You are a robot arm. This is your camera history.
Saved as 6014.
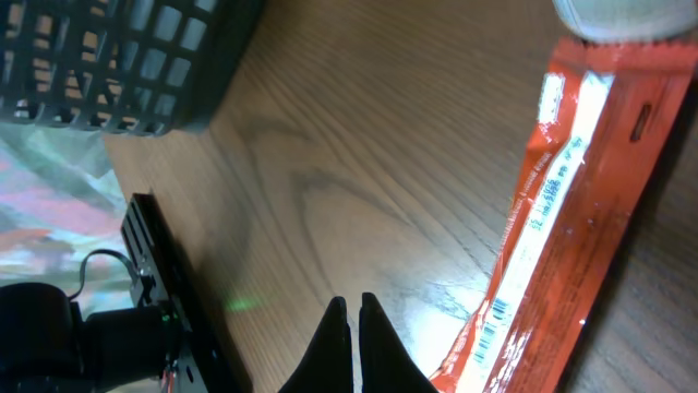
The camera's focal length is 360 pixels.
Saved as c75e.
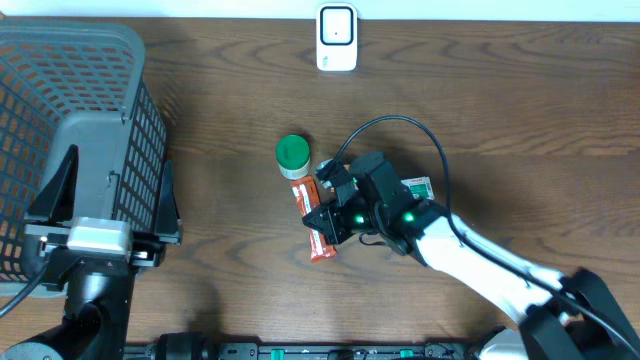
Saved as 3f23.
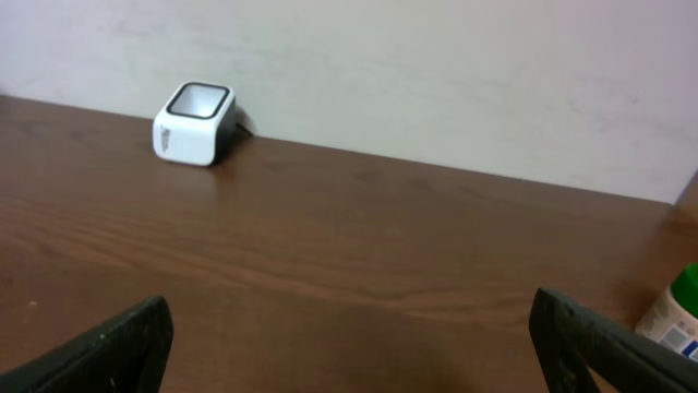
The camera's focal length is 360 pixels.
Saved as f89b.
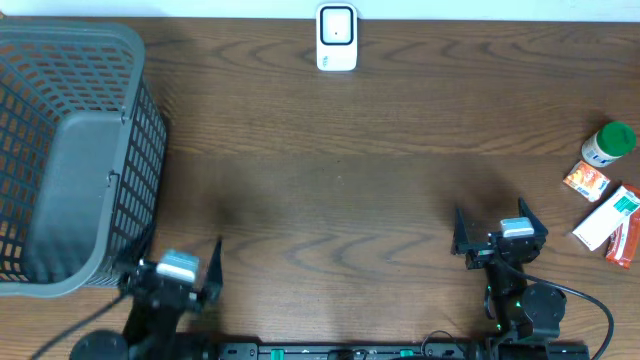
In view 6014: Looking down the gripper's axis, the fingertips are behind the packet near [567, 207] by 5.5 cm.
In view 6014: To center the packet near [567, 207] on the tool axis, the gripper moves 8.9 cm right and 0.8 cm up.
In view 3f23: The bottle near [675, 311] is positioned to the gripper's right.
